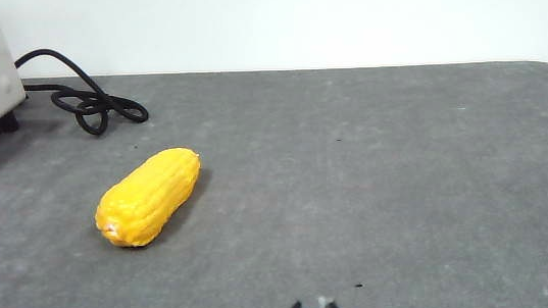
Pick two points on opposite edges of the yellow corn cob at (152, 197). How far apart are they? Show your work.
Actual size ≈ 4.4 cm
Edges: (129, 174), (171, 215)
Size in pixels = √((171 - 129)² + (215 - 174)²) = 59 px
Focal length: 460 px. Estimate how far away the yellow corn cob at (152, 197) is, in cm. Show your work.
Distance from the camera = focal length · actual size / size in pixels = 460 · 4.4 / 59 = 34.3 cm
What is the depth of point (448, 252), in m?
0.34
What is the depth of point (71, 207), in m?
0.40
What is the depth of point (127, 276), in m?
0.32
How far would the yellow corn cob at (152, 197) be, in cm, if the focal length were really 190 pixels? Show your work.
Distance from the camera = focal length · actual size / size in pixels = 190 · 4.4 / 59 = 14.2 cm
